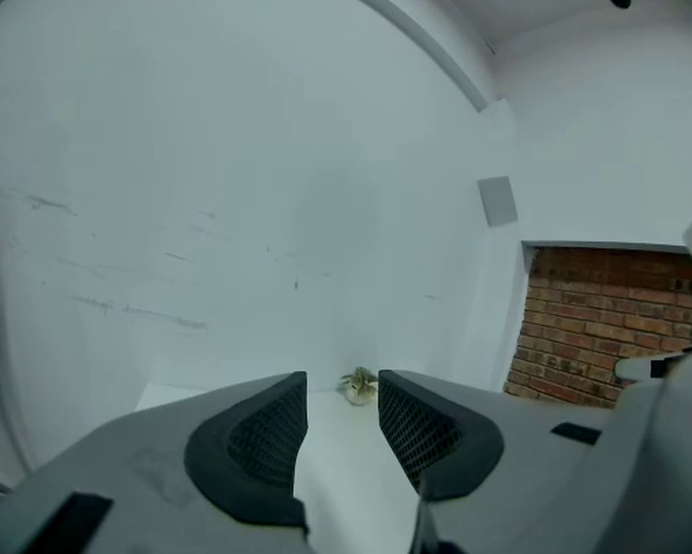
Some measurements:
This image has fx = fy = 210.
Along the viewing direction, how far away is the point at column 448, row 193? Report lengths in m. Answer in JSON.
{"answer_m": 0.687}
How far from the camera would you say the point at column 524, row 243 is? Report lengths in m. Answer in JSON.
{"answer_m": 0.785}
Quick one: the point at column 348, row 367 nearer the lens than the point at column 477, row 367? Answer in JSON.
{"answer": true}
